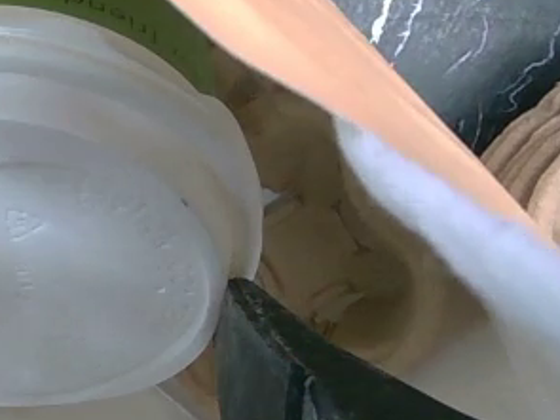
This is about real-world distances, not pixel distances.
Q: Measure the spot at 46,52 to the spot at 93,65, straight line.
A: 0.007 metres
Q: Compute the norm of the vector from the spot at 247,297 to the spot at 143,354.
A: 0.027 metres
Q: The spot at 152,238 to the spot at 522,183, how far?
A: 0.175 metres
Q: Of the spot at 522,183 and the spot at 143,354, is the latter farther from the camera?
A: No
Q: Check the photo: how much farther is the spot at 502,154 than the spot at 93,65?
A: 0.186 metres
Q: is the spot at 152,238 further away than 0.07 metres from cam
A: Yes
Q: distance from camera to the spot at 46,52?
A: 0.116 metres
